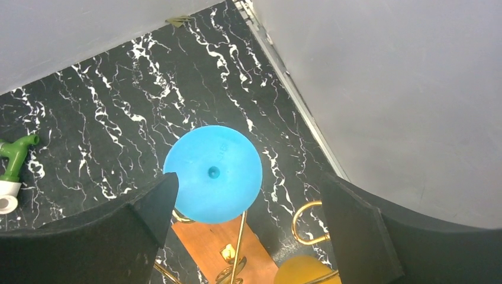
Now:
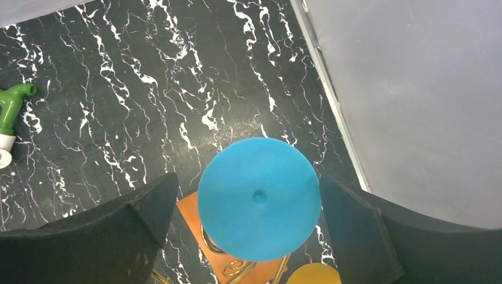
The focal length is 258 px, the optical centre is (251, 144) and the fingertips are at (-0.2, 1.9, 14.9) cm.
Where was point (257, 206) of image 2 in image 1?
[213, 180]
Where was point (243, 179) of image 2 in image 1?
[199, 159]
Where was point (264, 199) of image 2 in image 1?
[217, 174]
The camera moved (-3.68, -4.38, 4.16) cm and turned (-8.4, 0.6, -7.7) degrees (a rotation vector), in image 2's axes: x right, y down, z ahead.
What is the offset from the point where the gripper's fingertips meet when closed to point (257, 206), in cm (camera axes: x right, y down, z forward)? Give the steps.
In image 1: (213, 180)
Lens distortion: small
Corrected for the turn = (213, 180) rotated by (8.4, -0.6, 7.7) degrees = (209, 137)
Parallax in y = 137 − 206 = -69 px
Pixels from centre = 137 − 144 = -7 px
Depth = (focal length × move down − pixels from centre × move ahead) / parallax = (258 × (-4.38) − (-7) × 4.16) / (-69) = (-1130.04 − (-29.12)) / (-69) = -1100.92 / (-69) = 16.0 cm
Right of the camera = (x − centre x) × depth / focal length = (257 − 251) × 16.0 / 258 = 0.4 cm
Down from the camera = (y − centre y) × depth / focal length = (206 − 144) × 16.0 / 258 = 3.8 cm
Offset = (right, down, depth) − fingertips = (0.4, 3.8, 16.0) − (-0.2, 1.9, 14.9) = (0.6, 1.9, 1.1) cm
Is that point where the fingertips would close? no
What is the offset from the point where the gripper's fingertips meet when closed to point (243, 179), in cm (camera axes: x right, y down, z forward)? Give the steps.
In image 1: (199, 159)
Lens distortion: small
Corrected for the turn = (199, 159) rotated by (8.4, -0.6, 7.7) degrees = (197, 114)
Parallax in y = 114 − 179 = -65 px
Pixels from centre = 114 − 144 = -30 px
Depth = (focal length × move down − pixels from centre × move ahead) / parallax = (258 × (-4.38) − (-30) × 4.16) / (-65) = (-1130.04 − (-124.8)) / (-65) = -1005.24 / (-65) = 15.5 cm
Right of the camera = (x − centre x) × depth / focal length = (243 − 251) × 15.5 / 258 = -0.5 cm
Down from the camera = (y − centre y) × depth / focal length = (179 − 144) × 15.5 / 258 = 2.1 cm
Offset = (right, down, depth) − fingertips = (-0.5, 2.1, 15.5) − (-0.2, 1.9, 14.9) = (-0.3, 0.2, 0.6) cm
Is that point where the fingertips would close? yes
